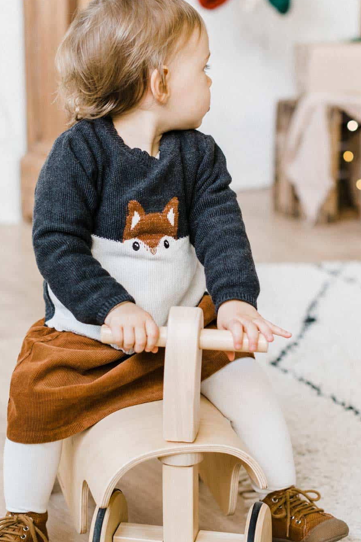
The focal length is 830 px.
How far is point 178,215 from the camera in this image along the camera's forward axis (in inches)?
35.9

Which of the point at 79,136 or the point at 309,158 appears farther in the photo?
the point at 309,158

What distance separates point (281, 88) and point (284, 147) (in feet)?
1.69

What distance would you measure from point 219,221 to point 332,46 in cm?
165

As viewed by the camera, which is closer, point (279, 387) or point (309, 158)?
point (279, 387)

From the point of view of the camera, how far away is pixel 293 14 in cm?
285

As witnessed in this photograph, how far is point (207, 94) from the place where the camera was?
0.91 meters

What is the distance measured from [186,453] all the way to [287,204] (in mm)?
1781

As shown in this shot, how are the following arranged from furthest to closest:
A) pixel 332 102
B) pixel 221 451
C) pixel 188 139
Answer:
pixel 332 102
pixel 188 139
pixel 221 451

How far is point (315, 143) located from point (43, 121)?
77 centimetres

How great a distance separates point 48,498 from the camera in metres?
0.89

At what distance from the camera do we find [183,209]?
0.92m

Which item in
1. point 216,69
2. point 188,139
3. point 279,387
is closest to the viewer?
point 188,139

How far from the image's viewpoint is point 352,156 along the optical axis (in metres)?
2.47

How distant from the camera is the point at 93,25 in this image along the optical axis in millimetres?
873

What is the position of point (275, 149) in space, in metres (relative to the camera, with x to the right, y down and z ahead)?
(0.29, -0.37, 2.51)

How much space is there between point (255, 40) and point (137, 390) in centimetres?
213

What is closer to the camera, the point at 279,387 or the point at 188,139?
the point at 188,139

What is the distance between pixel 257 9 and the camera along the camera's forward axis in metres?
2.75

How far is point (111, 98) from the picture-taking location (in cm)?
90

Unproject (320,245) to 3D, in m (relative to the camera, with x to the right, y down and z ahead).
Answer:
(0.37, -0.07, 2.17)

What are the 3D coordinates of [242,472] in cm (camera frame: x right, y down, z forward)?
(8, 26, 109)

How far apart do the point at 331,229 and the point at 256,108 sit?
688 mm
